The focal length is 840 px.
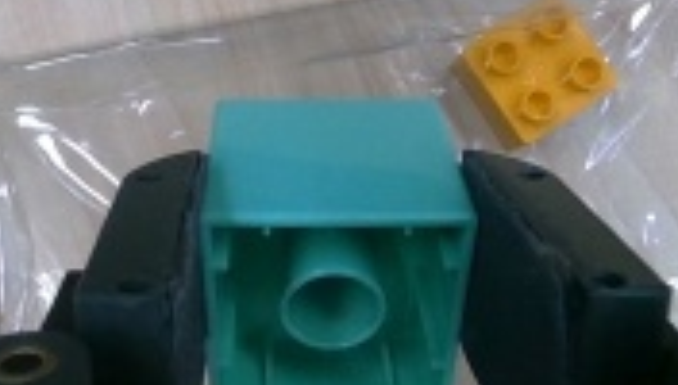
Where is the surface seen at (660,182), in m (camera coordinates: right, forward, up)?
(0.093, 0.254, 0.003)

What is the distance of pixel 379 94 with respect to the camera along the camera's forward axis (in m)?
0.250

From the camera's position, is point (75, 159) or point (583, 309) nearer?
point (583, 309)

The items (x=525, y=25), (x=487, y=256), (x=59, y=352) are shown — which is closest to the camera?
(x=59, y=352)

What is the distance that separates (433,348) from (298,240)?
0.073ft

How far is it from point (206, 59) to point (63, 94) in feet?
0.145

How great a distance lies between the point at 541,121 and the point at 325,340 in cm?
14.5

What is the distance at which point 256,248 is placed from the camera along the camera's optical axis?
0.106 metres

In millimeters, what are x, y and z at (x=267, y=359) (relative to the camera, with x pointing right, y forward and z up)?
(-10, 110, -22)

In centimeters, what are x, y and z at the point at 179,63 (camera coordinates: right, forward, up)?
(-4.8, 24.7, 3.9)

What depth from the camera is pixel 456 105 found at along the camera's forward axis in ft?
0.825

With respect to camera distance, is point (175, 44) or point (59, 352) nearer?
point (59, 352)

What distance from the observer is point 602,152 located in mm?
253

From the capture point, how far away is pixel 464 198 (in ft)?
0.324

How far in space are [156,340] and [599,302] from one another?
0.125 feet

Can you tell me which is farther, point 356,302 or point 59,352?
point 356,302

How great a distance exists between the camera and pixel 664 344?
7.6 cm

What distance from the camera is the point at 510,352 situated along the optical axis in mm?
88

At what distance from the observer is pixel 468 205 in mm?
97

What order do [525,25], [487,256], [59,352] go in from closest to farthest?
[59,352], [487,256], [525,25]

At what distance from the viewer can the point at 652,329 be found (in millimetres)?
75

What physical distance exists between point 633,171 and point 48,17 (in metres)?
0.180

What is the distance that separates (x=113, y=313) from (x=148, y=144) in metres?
0.180
